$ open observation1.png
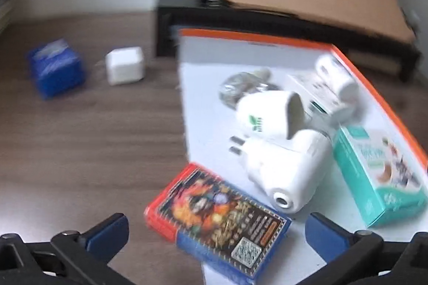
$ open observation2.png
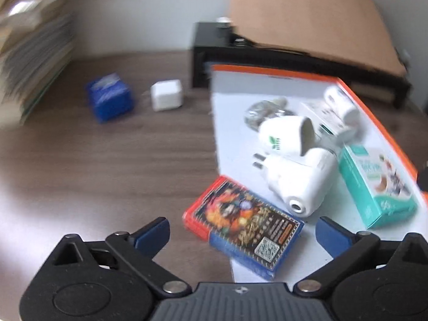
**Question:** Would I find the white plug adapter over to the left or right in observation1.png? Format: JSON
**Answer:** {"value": "right"}

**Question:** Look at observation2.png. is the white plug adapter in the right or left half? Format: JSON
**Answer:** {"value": "right"}

